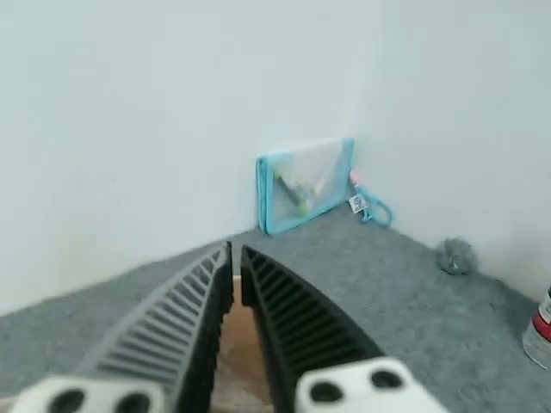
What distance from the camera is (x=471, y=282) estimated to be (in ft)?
1.876

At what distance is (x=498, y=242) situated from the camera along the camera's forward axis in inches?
22.35

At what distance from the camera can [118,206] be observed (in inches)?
17.64

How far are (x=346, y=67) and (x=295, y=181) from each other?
0.201m

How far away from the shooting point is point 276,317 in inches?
3.80

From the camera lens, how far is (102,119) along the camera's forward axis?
15.65 inches

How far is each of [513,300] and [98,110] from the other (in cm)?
57.5

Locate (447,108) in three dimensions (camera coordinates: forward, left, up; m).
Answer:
(0.574, -0.255, 0.144)

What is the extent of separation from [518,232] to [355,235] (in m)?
0.233

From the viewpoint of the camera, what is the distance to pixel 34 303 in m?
0.424

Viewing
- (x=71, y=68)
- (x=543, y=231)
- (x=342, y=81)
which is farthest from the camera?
(x=342, y=81)

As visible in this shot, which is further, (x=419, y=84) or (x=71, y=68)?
(x=419, y=84)

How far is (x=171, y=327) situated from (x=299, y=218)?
0.591 metres

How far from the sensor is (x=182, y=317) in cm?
9.4

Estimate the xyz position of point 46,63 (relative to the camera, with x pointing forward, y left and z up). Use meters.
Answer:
(0.344, 0.200, 0.127)

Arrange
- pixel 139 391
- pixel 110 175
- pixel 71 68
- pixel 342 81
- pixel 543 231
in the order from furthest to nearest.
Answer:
pixel 342 81 > pixel 543 231 > pixel 110 175 > pixel 71 68 > pixel 139 391

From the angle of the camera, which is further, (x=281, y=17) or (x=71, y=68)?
(x=281, y=17)

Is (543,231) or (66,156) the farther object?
(543,231)

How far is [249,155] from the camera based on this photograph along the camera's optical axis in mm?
558

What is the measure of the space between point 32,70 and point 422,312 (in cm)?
49.7

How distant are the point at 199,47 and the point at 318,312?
0.411 metres

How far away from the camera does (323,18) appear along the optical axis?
0.552 metres

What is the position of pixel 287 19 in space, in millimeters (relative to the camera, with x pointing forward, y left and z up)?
(508, -19, 244)
